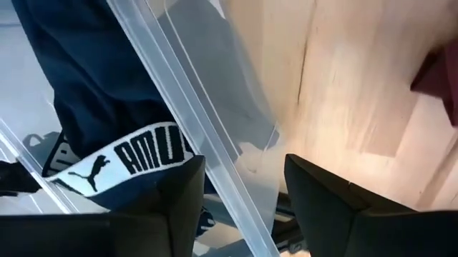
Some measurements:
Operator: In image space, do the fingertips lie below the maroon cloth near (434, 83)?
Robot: yes
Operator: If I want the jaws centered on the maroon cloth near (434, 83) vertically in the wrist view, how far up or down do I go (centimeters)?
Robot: up: 2.7 cm
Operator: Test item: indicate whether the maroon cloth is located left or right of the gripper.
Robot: right
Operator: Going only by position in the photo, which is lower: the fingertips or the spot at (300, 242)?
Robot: the spot at (300, 242)
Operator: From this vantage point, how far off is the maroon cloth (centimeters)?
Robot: 17.4 cm
